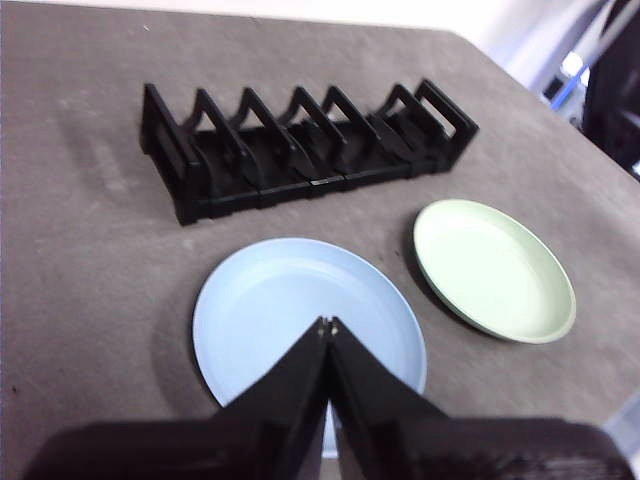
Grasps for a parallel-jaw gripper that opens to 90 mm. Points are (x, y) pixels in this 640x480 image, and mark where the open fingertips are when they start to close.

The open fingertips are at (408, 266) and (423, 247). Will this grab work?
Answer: No

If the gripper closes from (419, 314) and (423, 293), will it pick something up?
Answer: No

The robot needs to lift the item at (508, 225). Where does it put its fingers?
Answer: [[516, 328], [525, 356]]

